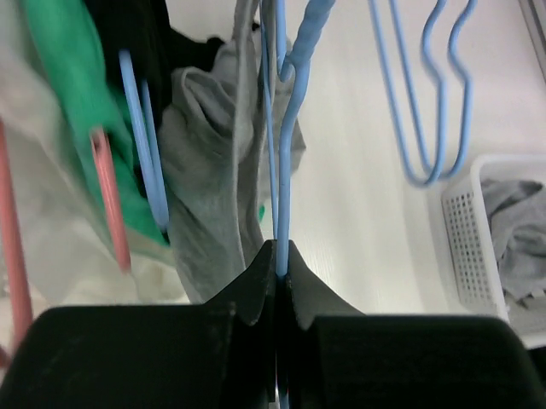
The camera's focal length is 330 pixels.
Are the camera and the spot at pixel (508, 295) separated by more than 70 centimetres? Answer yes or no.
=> No.
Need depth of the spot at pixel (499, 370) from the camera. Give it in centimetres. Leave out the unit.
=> 3.0
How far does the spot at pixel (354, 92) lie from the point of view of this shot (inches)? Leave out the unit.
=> 21.8
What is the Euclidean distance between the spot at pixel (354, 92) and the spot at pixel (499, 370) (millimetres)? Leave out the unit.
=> 572
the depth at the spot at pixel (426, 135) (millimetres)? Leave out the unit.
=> 583
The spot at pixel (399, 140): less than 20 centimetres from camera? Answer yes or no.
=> No.
